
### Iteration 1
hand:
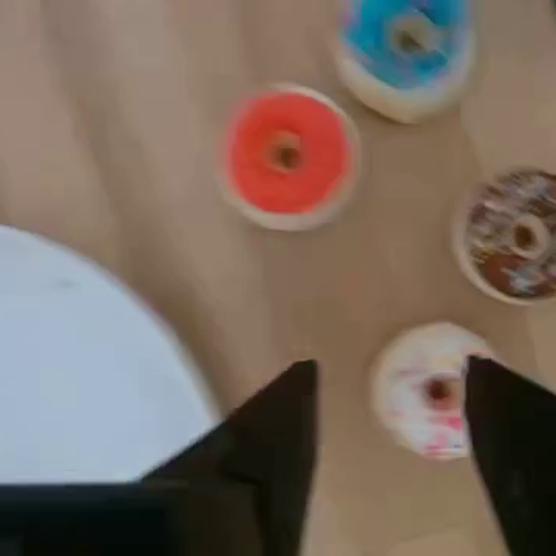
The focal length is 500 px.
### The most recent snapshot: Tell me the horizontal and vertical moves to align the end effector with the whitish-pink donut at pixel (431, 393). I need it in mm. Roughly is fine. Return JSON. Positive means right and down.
{"right_mm": 23, "down_mm": 45}


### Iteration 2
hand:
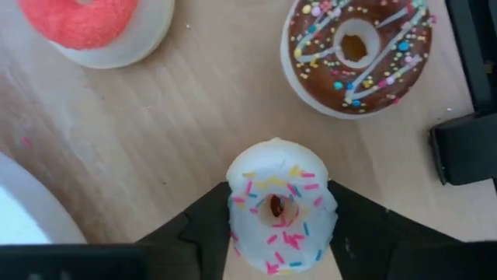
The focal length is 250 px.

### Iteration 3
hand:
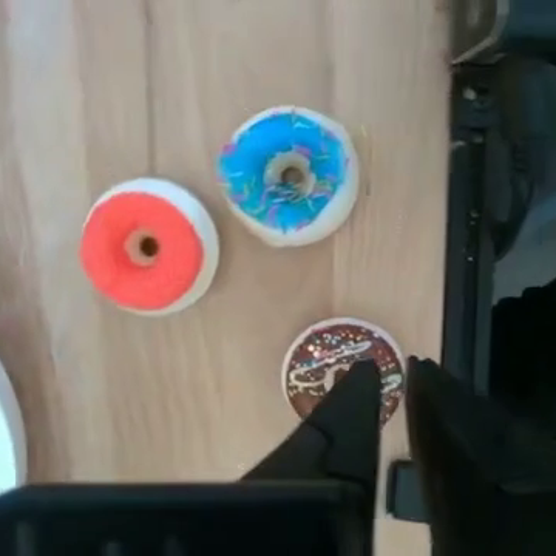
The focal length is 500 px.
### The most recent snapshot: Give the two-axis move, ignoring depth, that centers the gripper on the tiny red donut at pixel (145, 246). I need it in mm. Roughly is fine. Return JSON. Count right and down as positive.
{"right_mm": -79, "down_mm": -8}


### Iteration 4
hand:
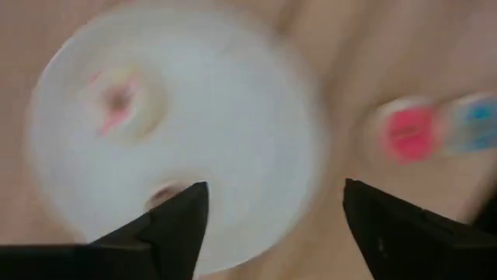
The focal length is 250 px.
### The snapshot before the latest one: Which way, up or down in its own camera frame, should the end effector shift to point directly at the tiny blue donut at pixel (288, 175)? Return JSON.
{"answer": "up"}

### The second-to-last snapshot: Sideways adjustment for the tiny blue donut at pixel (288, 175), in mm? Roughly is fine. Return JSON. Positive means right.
{"right_mm": -29}

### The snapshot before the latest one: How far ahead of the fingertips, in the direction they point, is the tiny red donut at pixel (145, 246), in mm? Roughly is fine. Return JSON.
{"answer_mm": 73}

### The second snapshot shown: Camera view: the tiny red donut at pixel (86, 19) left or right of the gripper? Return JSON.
{"answer": "left"}

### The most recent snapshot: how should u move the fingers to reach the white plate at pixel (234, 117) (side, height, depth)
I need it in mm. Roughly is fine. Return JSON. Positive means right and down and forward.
{"right_mm": -22, "down_mm": -9, "forward_mm": 85}

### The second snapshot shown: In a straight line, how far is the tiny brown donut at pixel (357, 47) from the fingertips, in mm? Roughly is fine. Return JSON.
{"answer_mm": 63}

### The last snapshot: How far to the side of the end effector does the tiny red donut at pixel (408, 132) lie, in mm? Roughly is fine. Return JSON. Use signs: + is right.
{"right_mm": 114}

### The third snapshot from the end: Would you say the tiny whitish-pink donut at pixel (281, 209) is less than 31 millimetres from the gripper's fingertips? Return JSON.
{"answer": true}

